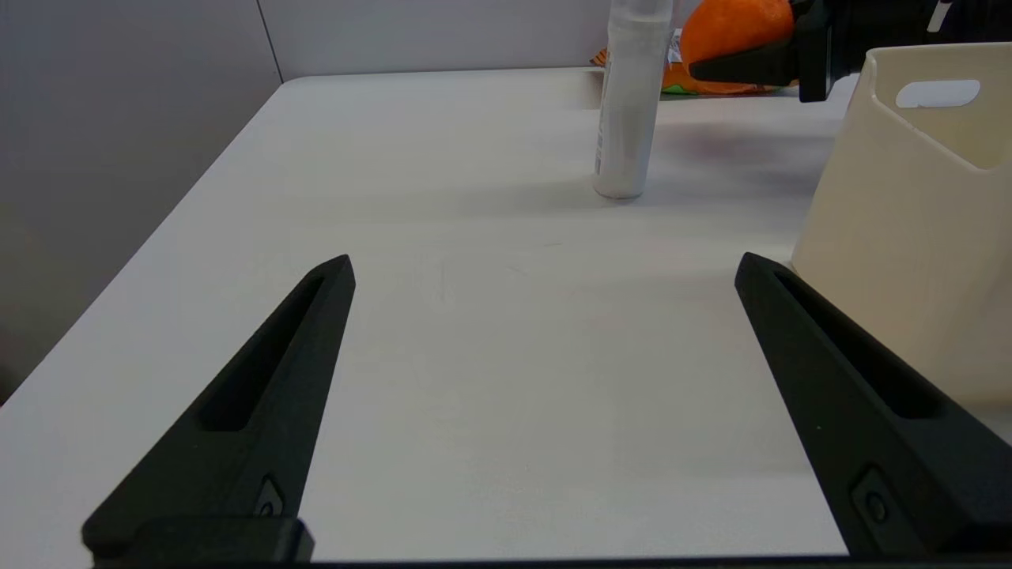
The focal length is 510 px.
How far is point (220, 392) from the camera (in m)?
0.078
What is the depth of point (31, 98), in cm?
61.7
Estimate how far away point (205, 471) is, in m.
0.064
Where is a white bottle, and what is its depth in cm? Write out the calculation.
Pixel: (617, 175)
Opposite edges: (602, 95), (658, 100)
Size in the image = √((658 − 602)² + (100 − 95)²) = 56 px
Physical size ≈ 4.1 cm
Depth = focal length × physical size / size in the image = 510 × 4.1 / 56 = 37.3 cm
